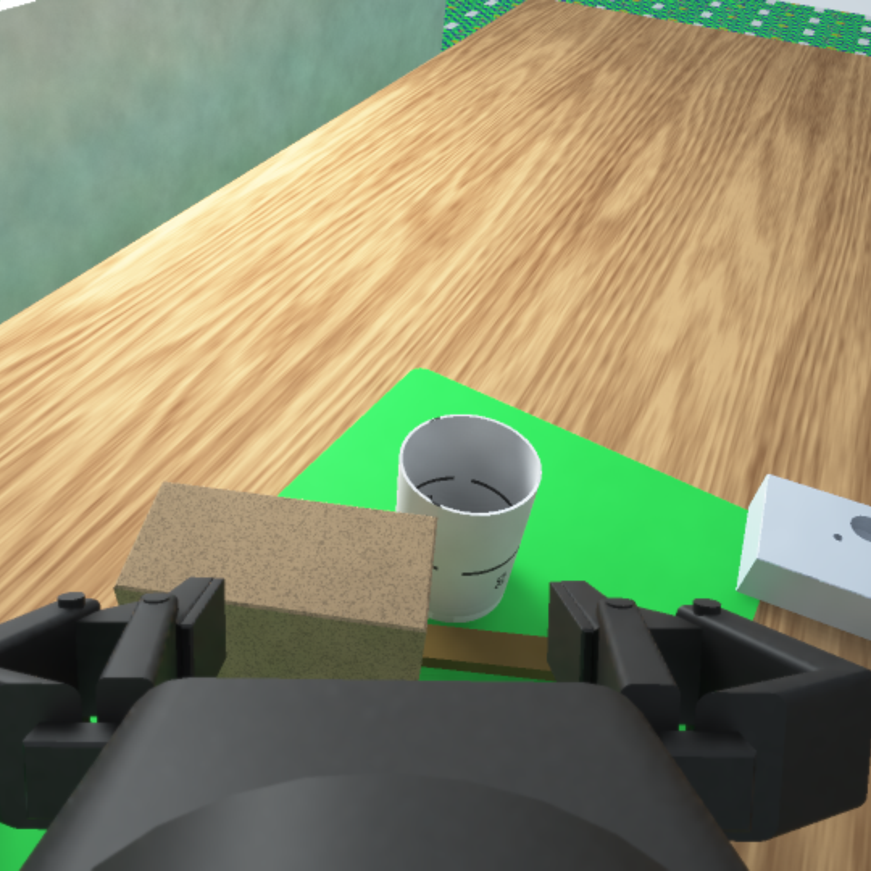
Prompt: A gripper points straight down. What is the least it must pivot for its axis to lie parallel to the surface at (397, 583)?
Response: about 90°

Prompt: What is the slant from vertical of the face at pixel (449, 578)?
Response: about 2°

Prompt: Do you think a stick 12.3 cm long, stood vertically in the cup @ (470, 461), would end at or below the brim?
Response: no

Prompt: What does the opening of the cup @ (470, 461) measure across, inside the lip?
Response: about 5.9 cm

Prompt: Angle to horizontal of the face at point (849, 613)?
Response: about 90°

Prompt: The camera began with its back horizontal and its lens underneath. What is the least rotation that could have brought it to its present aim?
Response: about 47°

